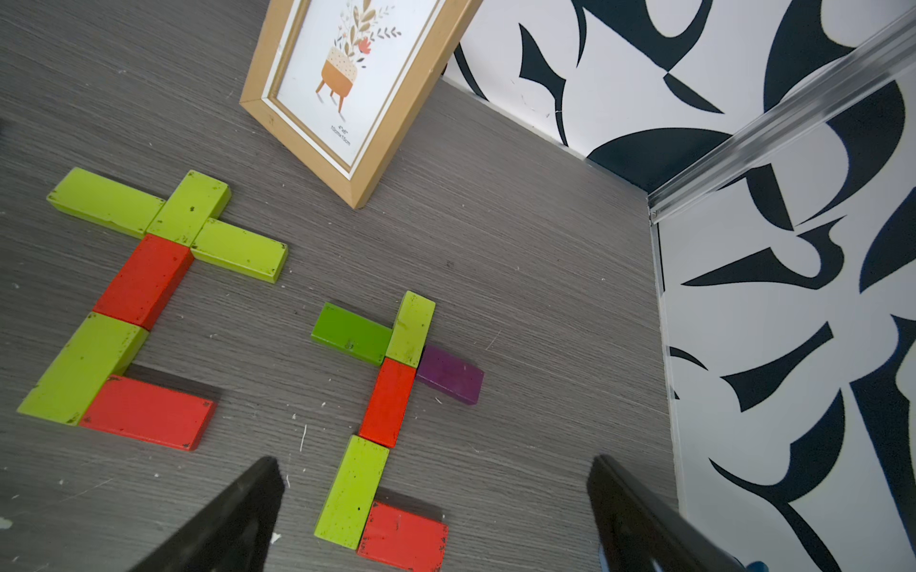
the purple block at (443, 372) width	1.2 inches
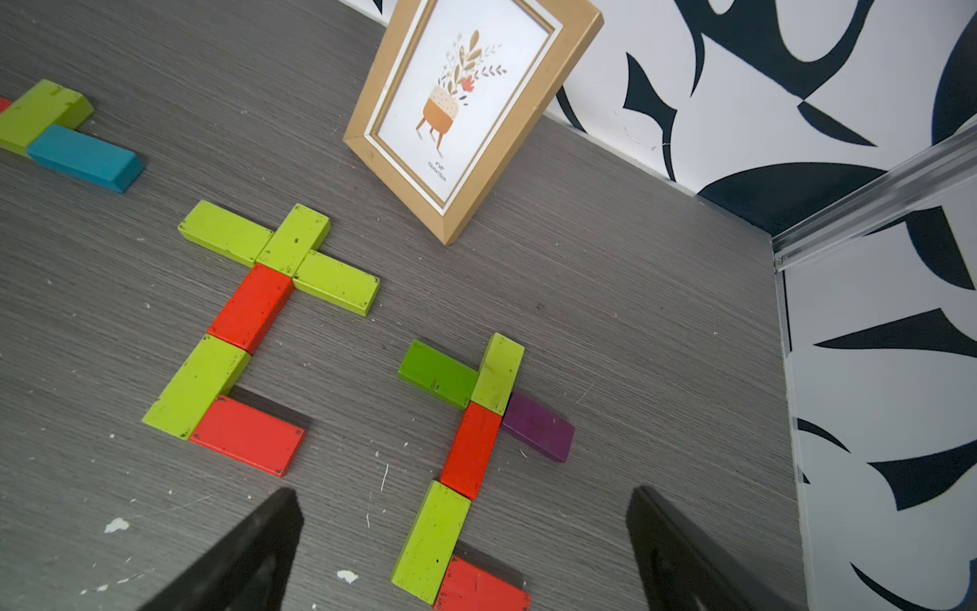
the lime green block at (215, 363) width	1.2 inches
